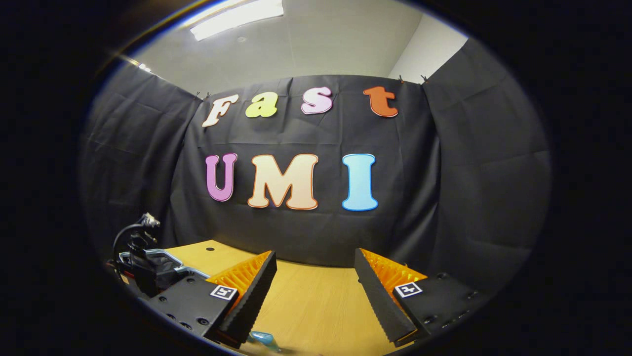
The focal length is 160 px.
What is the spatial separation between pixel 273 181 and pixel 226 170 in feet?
1.005

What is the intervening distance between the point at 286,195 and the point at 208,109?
1086 millimetres

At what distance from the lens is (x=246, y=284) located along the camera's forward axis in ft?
0.276

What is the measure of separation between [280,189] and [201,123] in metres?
0.948

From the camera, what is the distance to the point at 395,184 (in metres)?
0.721

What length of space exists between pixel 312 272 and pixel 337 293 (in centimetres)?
21.1

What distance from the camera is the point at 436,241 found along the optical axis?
2.077 feet

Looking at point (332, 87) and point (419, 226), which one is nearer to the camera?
point (419, 226)

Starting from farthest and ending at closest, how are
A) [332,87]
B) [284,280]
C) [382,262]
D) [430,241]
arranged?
[332,87] → [430,241] → [284,280] → [382,262]

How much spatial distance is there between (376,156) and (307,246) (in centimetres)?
62.9

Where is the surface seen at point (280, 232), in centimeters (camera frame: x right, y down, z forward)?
(-19.1, 29.6, 77.3)

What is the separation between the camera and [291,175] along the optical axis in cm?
80.2

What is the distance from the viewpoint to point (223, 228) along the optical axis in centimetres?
81.0

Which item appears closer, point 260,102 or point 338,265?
point 338,265

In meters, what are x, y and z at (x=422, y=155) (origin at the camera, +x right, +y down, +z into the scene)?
(0.571, -0.166, 0.708)

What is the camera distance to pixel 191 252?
23.27 inches

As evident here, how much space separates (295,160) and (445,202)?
2.755ft

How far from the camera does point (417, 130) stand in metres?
0.721

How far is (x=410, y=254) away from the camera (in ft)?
2.229

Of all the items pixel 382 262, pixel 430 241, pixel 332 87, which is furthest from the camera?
pixel 332 87

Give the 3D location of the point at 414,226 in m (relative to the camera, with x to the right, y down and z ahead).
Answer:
(0.525, 0.270, 0.698)

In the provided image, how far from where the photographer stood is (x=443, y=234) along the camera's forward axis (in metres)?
0.590
